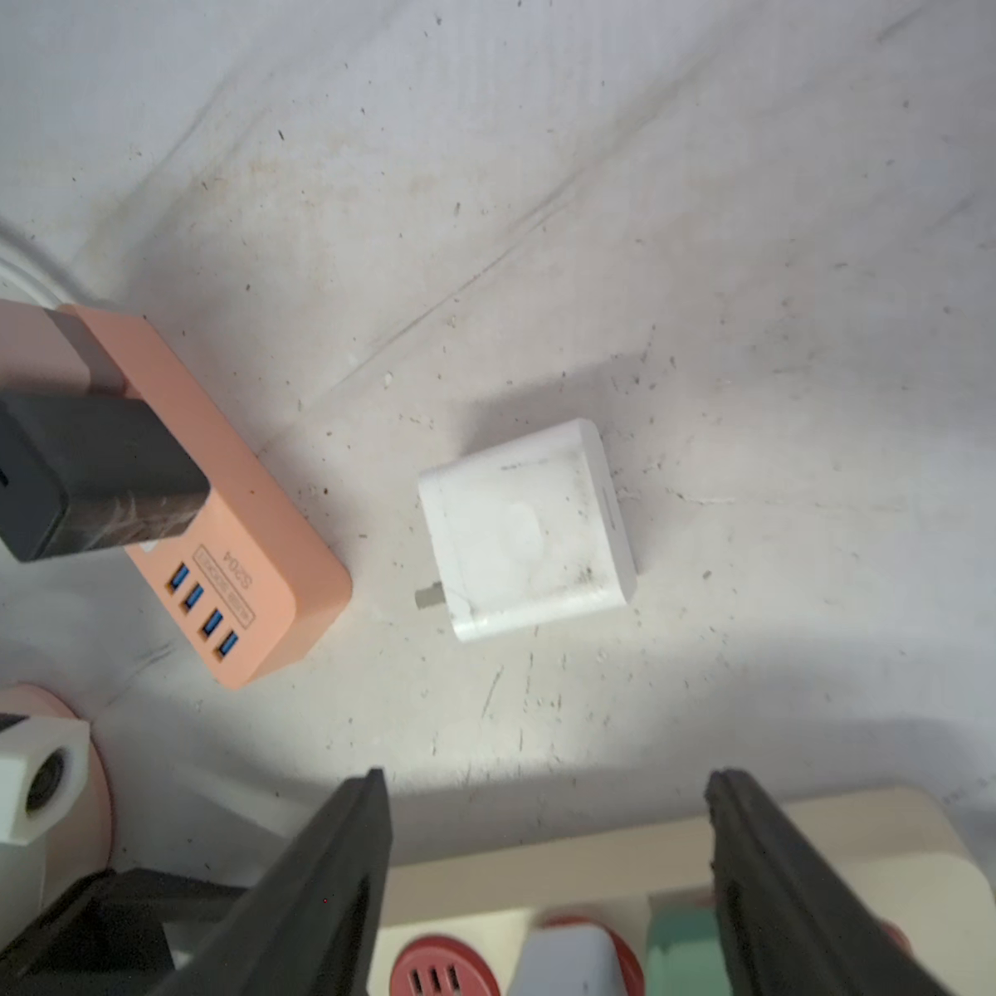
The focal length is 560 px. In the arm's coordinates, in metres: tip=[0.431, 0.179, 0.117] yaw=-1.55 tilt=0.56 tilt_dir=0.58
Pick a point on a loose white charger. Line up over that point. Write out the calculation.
Loose white charger: at (525, 529)
Where the gripper would land: (637, 647)
Error right in the image ≈ -0.028 m
Error up in the image ≈ 0.040 m
Image right, in the arm's axes = (cos(yaw), sin(yaw)) = (cos(-1.55), sin(-1.55)) = (0.021, -1.000)
Image up, in the arm's axes = (-sin(yaw), cos(yaw)) = (1.000, 0.021)
Move = error right × image right + error up × image up = -0.028 × (0.021, -1.000) + 0.040 × (1.000, 0.021) = (0.039, 0.029) m
Target = tip + move = (0.431, 0.179) + (0.039, 0.029) = (0.470, 0.208) m
Distance to move = √(0.039² + 0.029²) = 0.049 m
Lined up to begin with (within 0.02 m)? 0.049 ≥ 0.02, so no
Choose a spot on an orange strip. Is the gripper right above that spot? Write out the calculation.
Orange strip: at (236, 553)
Where the gripper would land: (637, 647)
Error right in the image ≈ -0.138 m
Error up in the image ≈ 0.028 m
Image right, in the arm's axes = (cos(yaw), sin(yaw)) = (cos(-1.55), sin(-1.55)) = (0.021, -1.000)
Image up, in the arm's axes = (-sin(yaw), cos(yaw)) = (1.000, 0.021)
Move = error right × image right + error up × image up = -0.138 × (0.021, -1.000) + 0.028 × (1.000, 0.021) = (0.025, 0.139) m
Target = tip + move = (0.431, 0.179) + (0.025, 0.139) = (0.456, 0.318) m
Distance to move = √(0.025² + 0.139²) = 0.141 m
Lined up (within 0.02 m)? 0.141 ≥ 0.02, so no
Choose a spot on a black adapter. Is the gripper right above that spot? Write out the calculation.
Black adapter: at (71, 474)
Where the gripper would land: (637, 647)
Error right in the image ≈ -0.152 m
Error up in the image ≈ 0.053 m
Image right, in the arm's axes = (cos(yaw), sin(yaw)) = (cos(-1.55), sin(-1.55)) = (0.021, -1.000)
Image up, in the arm's axes = (-sin(yaw), cos(yaw)) = (1.000, 0.021)
Move = error right × image right + error up × image up = -0.152 × (0.021, -1.000) + 0.053 × (1.000, 0.021) = (0.050, 0.153) m
Target = tip + move = (0.431, 0.179) + (0.050, 0.153) = (0.481, 0.332) m
Distance to move = √(0.050² + 0.153²) = 0.161 m
Lined up (within 0.02 m)? 0.161 ≥ 0.02, so no
